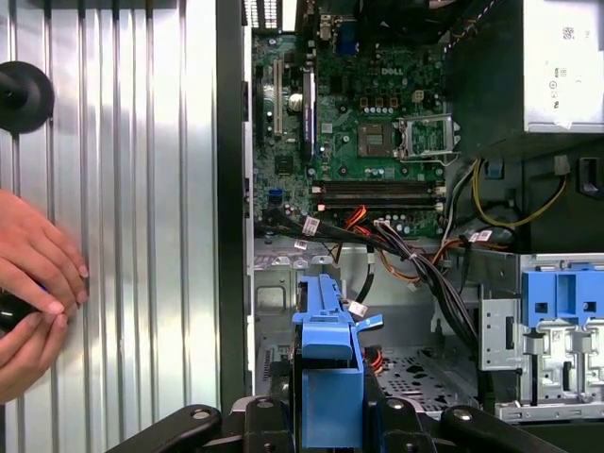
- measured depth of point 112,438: 0.458m.
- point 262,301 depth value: 0.458m.
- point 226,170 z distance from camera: 0.286m.
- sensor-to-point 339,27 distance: 0.422m.
